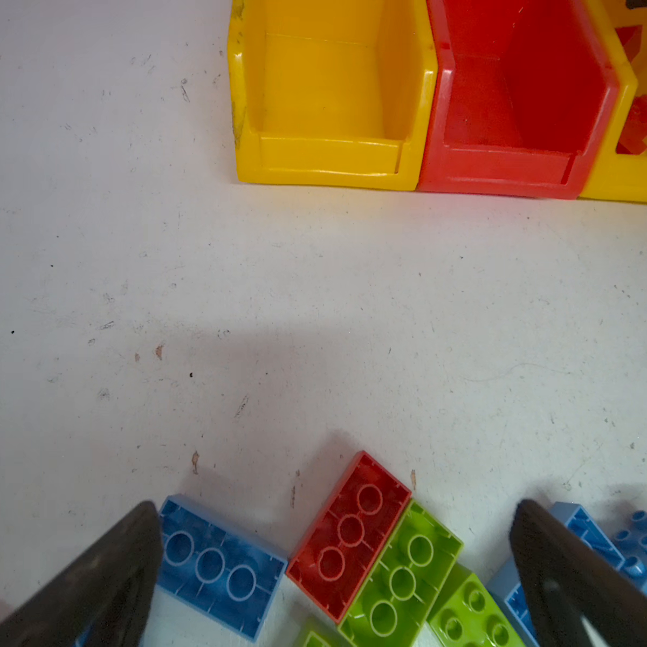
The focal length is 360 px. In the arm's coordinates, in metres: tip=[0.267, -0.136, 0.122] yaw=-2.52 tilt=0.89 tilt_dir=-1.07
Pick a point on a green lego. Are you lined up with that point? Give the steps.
Green lego: pixel (389, 610)
Where the gripper would land if it went straight down: (302, 507)
Gap right in the picture ≈ 0.042 m
Gap up in the picture ≈ -0.041 m
Picture right, in the arm's axes = (cos(yaw), sin(yaw)) = (cos(-2.52), sin(-2.52)) = (-0.813, -0.582)
Picture up, in the arm's axes = (-sin(yaw), cos(yaw)) = (0.582, -0.813)
Move = gap right × picture right + gap up × picture up = 0.042 × (-0.813, -0.582) + (-0.041) × (0.582, -0.813) = (-0.058, 0.009) m
New position = tip + move = (0.267, -0.136) + (-0.058, 0.009) = (0.209, -0.127) m
Distance to move = √((-0.058)² + 0.009²) = 0.059 m
Lined up (within 0.02 m)? 0.059 ≥ 0.02, so no
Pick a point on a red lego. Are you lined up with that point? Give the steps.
Red lego: pixel (345, 537)
Where the gripper would land if it went straight down: (302, 507)
Gap right in the picture ≈ 0.021 m
Gap up in the picture ≈ -0.012 m
Picture right, in the arm's axes = (cos(yaw), sin(yaw)) = (cos(-2.52), sin(-2.52)) = (-0.813, -0.582)
Picture up, in the arm's axes = (-sin(yaw), cos(yaw)) = (0.582, -0.813)
Move = gap right × picture right + gap up × picture up = 0.021 × (-0.813, -0.582) + (-0.012) × (0.582, -0.813) = (-0.024, -0.002) m
New position = tip + move = (0.267, -0.136) + (-0.024, -0.002) = (0.243, -0.138) m
Distance to move = √((-0.024)² + (-0.002)²) = 0.024 m
Lined up (within 0.02 m)? 0.024 ≥ 0.02, so no
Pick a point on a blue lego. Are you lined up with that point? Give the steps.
Blue lego: pixel (220, 571)
Where the gripper would land if it went straight down: (302, 507)
Gap right in the picture ≈ -0.039 m
Gap up in the picture ≈ -0.023 m
Picture right, in the arm's axes = (cos(yaw), sin(yaw)) = (cos(-2.52), sin(-2.52)) = (-0.813, -0.582)
Picture up, in the arm's axes = (-sin(yaw), cos(yaw)) = (0.582, -0.813)
Move = gap right × picture right + gap up × picture up = -0.039 × (-0.813, -0.582) + (-0.023) × (0.582, -0.813) = (0.018, 0.041) m
New position = tip + move = (0.267, -0.136) + (0.018, 0.041) = (0.285, -0.095) m
Distance to move = √(0.018² + 0.041²) = 0.045 m
Lined up (within 0.02 m)? 0.045 ≥ 0.02, so no
